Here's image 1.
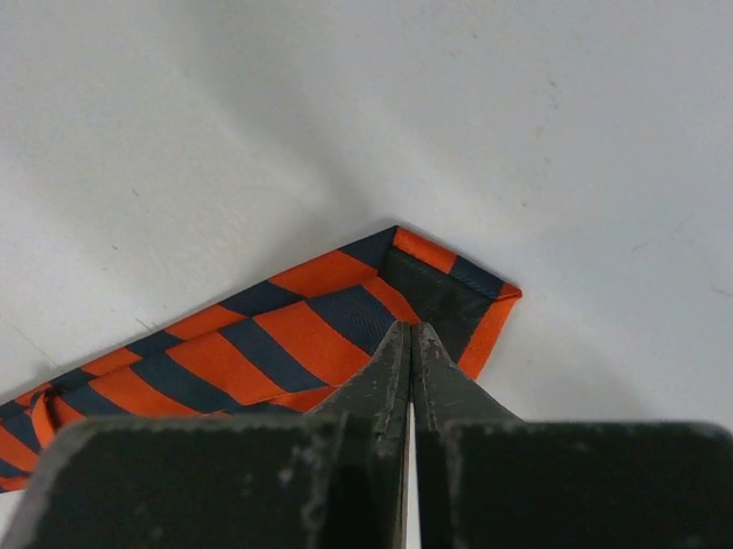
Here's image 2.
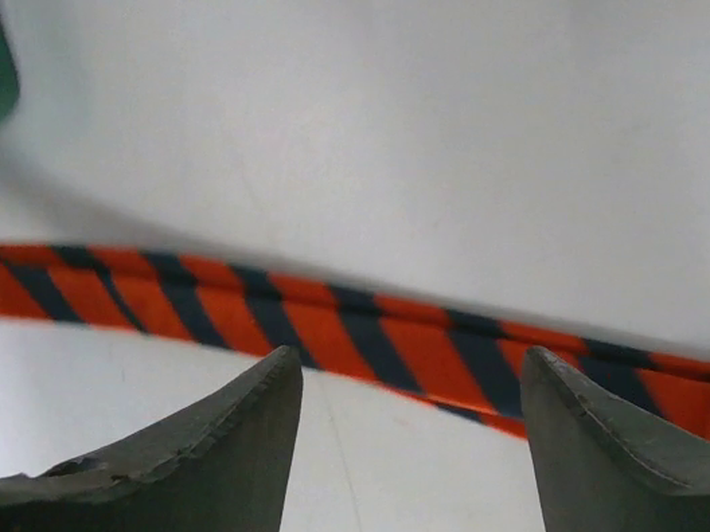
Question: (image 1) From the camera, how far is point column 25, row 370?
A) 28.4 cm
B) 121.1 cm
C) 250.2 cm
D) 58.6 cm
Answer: A

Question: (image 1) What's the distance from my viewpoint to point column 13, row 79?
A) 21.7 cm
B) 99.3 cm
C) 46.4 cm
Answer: A

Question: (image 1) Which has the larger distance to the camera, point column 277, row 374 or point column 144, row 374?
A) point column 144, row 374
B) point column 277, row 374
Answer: A

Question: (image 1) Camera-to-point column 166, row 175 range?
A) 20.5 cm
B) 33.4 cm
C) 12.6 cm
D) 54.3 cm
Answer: A

